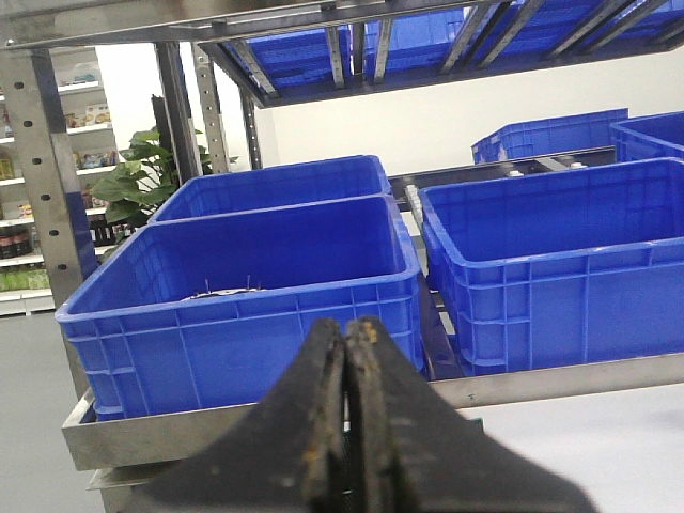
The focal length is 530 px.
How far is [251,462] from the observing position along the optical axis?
6.1 cm

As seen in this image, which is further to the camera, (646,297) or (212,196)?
(212,196)

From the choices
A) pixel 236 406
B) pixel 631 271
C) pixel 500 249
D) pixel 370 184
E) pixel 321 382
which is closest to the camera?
pixel 321 382

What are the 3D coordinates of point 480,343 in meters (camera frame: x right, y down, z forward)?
(0.159, 0.126, 0.610)

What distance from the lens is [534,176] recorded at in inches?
32.77

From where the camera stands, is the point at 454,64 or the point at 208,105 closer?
the point at 208,105

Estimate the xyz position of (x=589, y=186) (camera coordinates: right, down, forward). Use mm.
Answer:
(390, -76, 839)

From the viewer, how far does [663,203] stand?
83.9 centimetres

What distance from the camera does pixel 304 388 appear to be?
82 millimetres

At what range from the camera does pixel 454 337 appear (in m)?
0.711

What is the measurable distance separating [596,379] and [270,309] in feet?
1.253

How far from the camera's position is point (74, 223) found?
28.19 inches

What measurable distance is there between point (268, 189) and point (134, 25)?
0.503 m

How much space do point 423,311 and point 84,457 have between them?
1.547ft

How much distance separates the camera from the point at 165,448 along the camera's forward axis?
63.8cm

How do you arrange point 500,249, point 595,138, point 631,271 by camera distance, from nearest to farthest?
point 631,271 → point 500,249 → point 595,138

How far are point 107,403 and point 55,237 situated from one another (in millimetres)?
235

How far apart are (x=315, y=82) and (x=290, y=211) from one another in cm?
144.1

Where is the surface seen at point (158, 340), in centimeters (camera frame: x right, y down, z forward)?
(-20.7, 11.9, 59.6)

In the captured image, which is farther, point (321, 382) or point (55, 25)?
point (55, 25)

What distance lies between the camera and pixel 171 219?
0.950m

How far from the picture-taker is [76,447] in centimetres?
63.4

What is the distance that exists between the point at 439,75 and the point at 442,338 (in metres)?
1.722
